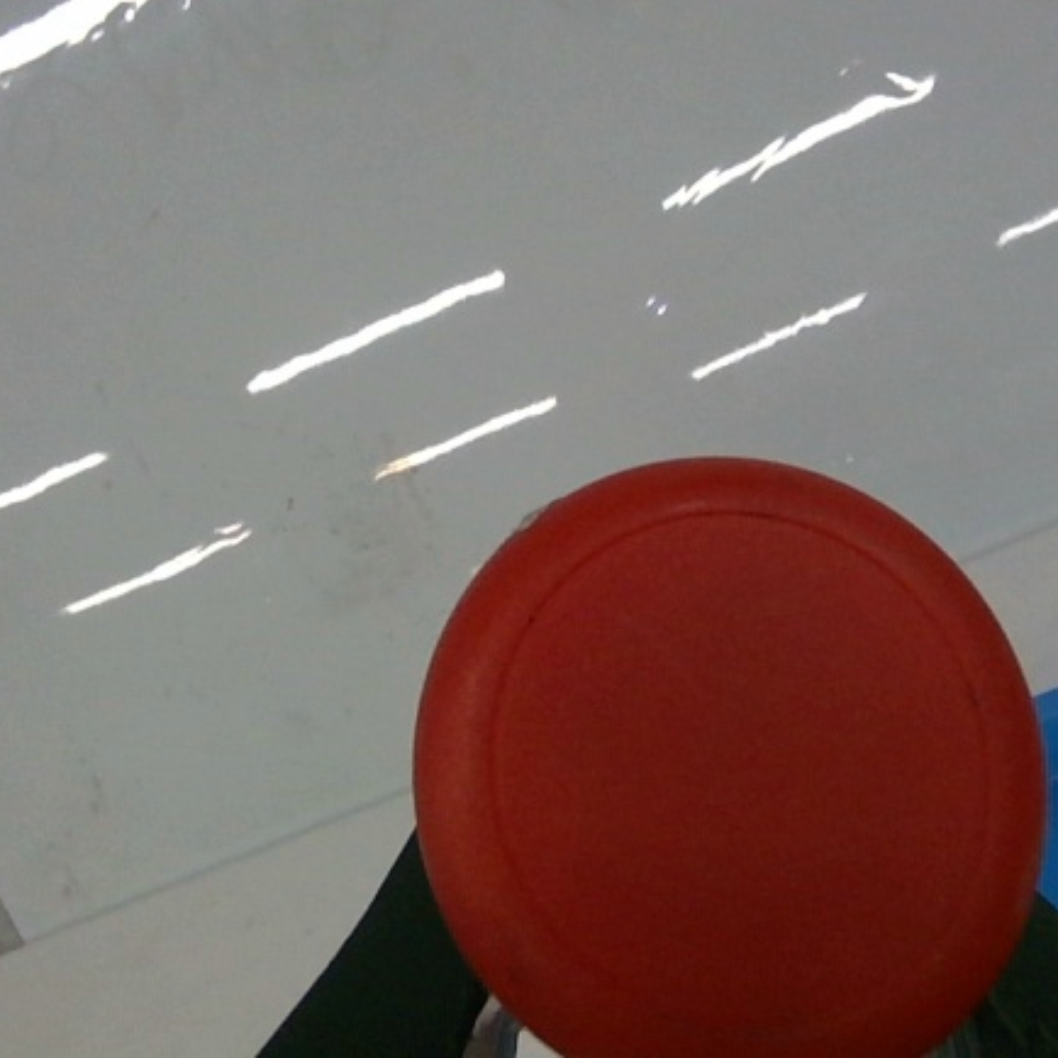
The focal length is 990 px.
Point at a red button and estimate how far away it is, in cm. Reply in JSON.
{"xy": [732, 766], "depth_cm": 5.8}
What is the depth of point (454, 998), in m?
0.063
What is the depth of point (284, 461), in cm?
58.2
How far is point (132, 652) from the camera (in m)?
0.606
